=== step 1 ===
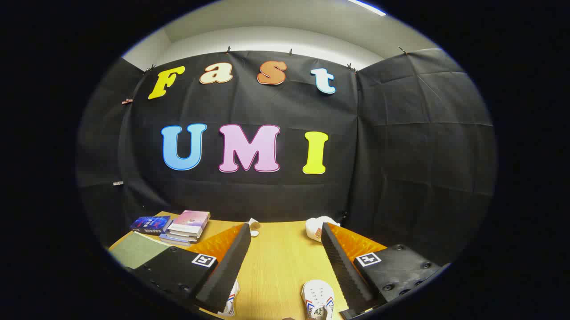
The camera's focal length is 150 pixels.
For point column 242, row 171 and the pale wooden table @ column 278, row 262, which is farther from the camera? Point column 242, row 171
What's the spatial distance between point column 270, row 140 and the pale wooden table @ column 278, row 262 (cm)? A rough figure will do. Approximately 72 cm
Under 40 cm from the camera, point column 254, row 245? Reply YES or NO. NO
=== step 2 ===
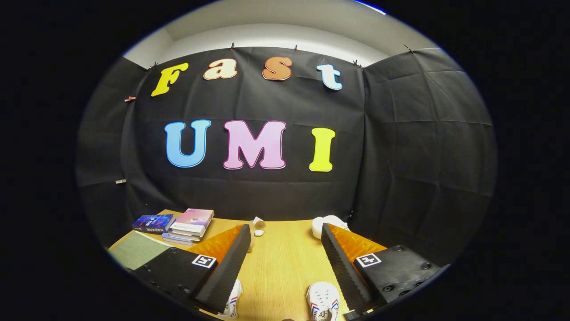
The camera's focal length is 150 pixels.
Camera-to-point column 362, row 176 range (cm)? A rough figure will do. Approximately 98 cm
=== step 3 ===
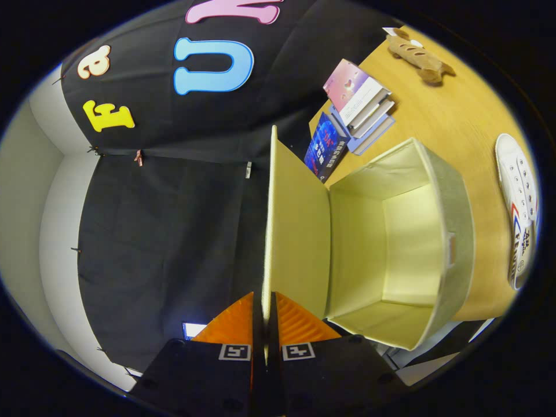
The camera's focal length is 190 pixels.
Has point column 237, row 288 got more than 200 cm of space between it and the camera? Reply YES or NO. NO
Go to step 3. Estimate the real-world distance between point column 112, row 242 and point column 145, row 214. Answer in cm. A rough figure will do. Approximately 29 cm
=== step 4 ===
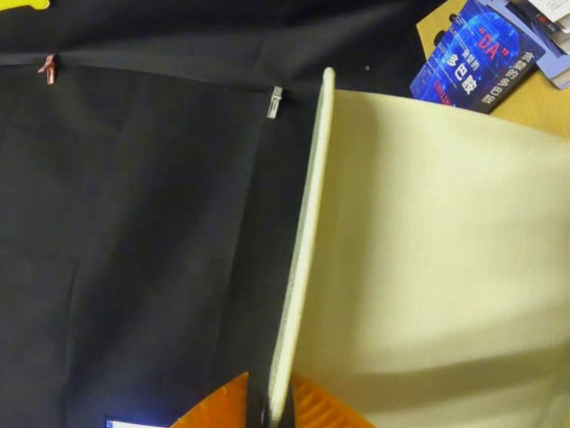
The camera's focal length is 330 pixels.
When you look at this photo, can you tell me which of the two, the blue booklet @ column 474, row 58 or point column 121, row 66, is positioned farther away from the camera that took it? Point column 121, row 66
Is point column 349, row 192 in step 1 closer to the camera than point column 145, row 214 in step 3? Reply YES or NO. NO
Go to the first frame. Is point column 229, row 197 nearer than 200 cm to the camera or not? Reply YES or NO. YES
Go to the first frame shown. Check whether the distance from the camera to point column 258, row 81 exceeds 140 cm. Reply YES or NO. NO
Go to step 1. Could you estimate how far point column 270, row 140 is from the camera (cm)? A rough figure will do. Approximately 85 cm
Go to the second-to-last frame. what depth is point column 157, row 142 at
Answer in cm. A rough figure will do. Approximately 89 cm
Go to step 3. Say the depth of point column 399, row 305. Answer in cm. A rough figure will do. Approximately 26 cm
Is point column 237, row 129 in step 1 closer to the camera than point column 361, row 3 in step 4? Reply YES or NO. NO
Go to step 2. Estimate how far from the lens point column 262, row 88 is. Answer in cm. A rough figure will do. Approximately 78 cm
